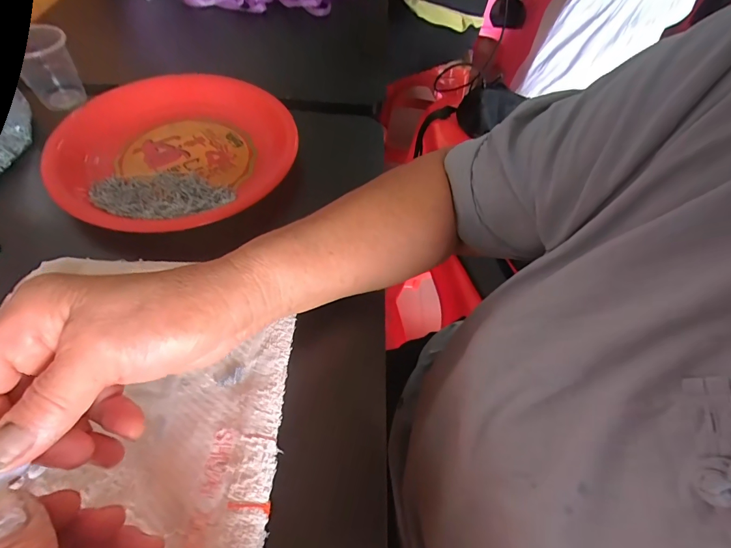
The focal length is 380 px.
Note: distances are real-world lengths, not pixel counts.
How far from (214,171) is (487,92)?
642mm

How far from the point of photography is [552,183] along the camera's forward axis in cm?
23.4

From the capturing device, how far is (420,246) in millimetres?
291

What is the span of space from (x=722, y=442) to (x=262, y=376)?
0.787ft

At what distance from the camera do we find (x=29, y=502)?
0.154 meters

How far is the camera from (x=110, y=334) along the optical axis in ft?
0.523

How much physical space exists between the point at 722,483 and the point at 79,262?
40.2 centimetres

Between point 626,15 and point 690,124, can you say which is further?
point 626,15

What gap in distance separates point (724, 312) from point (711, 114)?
0.280 ft

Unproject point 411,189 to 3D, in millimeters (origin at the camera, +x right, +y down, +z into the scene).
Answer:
(35, -66, 296)

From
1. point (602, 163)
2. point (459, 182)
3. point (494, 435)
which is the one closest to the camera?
point (602, 163)

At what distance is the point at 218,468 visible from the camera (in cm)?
23.4

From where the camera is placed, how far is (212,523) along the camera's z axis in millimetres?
218

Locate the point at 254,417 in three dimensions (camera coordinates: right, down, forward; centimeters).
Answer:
(-7.1, 9.2, 24.7)

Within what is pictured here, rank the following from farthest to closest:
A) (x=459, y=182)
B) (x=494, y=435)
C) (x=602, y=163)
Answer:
(x=459, y=182) > (x=494, y=435) > (x=602, y=163)

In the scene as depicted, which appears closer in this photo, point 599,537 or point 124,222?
point 599,537

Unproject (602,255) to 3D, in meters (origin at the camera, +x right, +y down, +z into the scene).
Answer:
(0.124, -0.010, 0.201)

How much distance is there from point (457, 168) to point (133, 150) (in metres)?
0.326

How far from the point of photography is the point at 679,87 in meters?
0.181

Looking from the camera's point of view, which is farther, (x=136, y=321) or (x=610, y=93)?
(x=610, y=93)

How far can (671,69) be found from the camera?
0.619ft

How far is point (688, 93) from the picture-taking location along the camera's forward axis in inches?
6.96

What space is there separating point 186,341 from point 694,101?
0.257 metres
